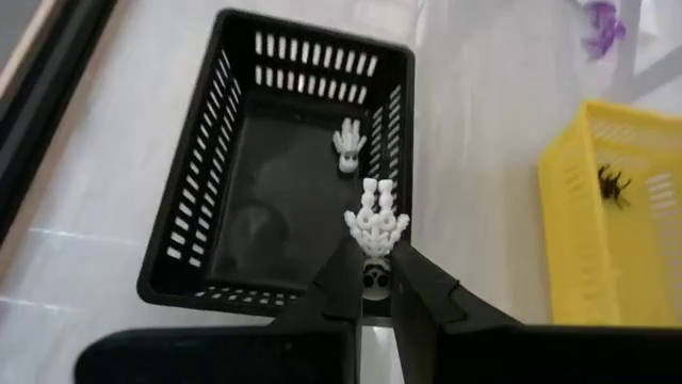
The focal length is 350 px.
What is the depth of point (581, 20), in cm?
32.3
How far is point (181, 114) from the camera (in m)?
0.221
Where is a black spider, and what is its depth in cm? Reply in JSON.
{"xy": [610, 187], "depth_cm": 25.7}
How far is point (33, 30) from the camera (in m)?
0.214
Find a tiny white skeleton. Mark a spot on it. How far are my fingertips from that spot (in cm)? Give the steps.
Where the fingertips would meet: pixel (376, 256), depth ≈ 11.0 cm
Tiny white skeleton: pixel (346, 139), depth ≈ 22.1 cm
Forward = object depth - fingertip depth = 22.1 - 11.0 = 11.1 cm
Right of the fingertips ≈ -0.8 cm
Down from the fingertips ≈ -5.5 cm
Straight-line distance = sqrt(forward^2 + right^2 + down^2) = sqrt(11.1^2 + (-0.8)^2 + (-5.5)^2) = 12.4 cm
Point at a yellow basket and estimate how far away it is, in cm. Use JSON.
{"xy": [590, 261], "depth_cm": 18.5}
